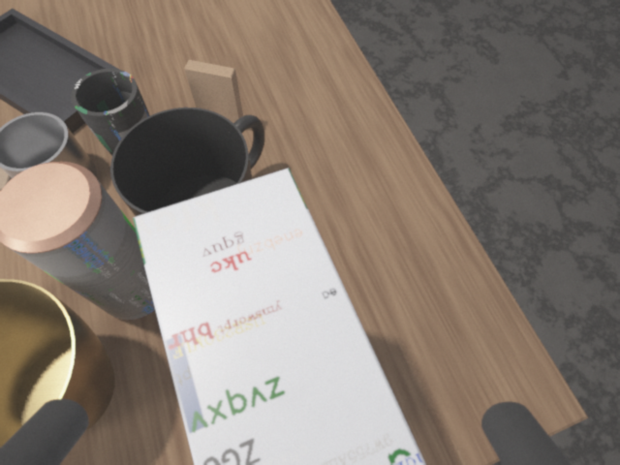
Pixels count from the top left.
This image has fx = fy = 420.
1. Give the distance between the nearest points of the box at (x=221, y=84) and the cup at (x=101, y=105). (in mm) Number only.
40
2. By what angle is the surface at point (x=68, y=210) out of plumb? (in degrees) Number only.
90
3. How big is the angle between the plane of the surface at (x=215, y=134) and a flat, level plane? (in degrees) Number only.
89
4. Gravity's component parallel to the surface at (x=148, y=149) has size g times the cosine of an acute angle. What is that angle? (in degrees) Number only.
1
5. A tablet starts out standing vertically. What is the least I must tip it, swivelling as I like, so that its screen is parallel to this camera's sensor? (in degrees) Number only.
64
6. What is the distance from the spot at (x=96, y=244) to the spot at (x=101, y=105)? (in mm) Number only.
193
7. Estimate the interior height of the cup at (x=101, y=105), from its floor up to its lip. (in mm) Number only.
67
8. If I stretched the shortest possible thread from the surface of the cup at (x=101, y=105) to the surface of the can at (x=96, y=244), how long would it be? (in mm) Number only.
89
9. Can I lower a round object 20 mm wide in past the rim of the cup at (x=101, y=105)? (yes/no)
Yes
